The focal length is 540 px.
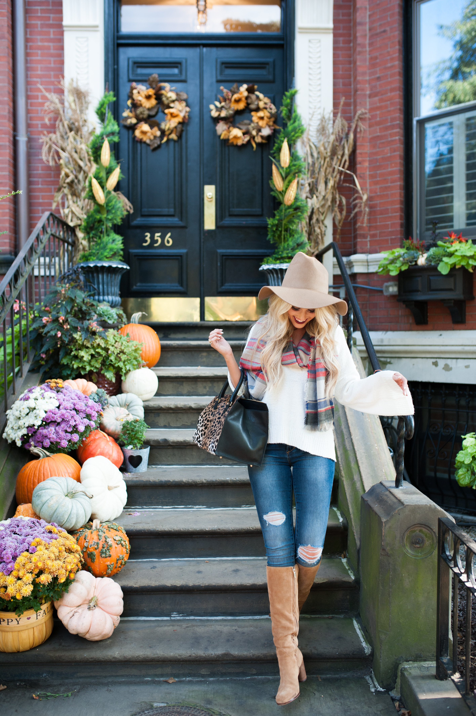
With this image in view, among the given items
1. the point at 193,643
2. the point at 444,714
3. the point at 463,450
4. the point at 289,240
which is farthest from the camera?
the point at 289,240

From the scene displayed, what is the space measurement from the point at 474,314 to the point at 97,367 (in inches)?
130

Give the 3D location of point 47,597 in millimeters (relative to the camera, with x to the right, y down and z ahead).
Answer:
(-885, 1114, 2498)

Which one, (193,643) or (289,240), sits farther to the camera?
(289,240)

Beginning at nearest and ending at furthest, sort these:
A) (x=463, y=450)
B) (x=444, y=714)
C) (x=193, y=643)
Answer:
(x=444, y=714), (x=193, y=643), (x=463, y=450)

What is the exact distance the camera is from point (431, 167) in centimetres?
529

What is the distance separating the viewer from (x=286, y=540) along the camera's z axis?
2.20m

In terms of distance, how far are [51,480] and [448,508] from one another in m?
3.62

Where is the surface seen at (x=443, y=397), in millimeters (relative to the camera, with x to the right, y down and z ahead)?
(1909, 365, 4988)

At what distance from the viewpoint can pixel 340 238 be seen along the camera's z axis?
565 centimetres

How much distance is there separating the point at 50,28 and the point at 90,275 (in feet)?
9.32

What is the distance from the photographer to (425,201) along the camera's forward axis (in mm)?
5305

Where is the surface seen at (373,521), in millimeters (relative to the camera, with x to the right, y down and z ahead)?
(637, 769, 2520)

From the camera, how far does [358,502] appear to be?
118 inches

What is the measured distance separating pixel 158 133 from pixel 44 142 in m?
1.14

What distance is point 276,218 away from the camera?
5137mm

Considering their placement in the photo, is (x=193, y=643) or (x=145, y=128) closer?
(x=193, y=643)

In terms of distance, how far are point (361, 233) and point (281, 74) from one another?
188 cm

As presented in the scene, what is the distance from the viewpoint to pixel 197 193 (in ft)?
18.6

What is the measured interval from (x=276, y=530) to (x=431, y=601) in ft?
2.67

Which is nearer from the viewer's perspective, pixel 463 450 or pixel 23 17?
pixel 463 450

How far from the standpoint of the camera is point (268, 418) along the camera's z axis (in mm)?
2172

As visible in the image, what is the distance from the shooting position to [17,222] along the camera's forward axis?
18.0 feet
